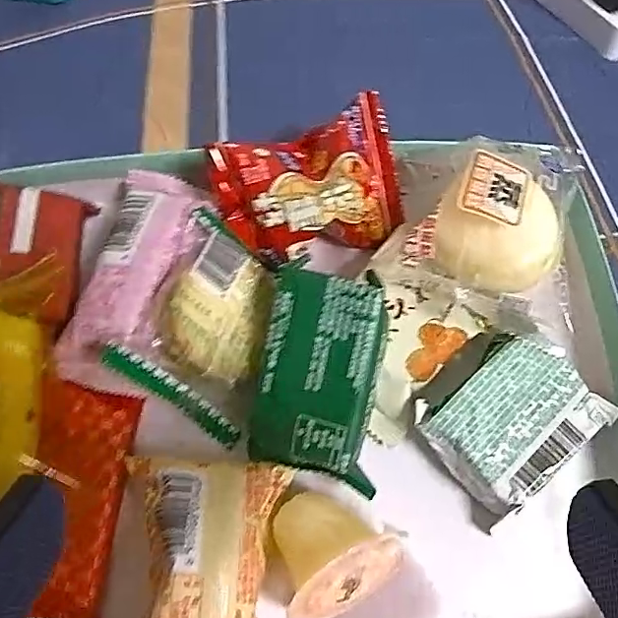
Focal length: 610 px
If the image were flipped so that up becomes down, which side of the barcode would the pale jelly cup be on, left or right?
right
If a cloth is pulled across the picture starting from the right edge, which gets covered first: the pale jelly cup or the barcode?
the pale jelly cup
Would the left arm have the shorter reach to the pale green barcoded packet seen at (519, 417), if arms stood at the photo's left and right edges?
no
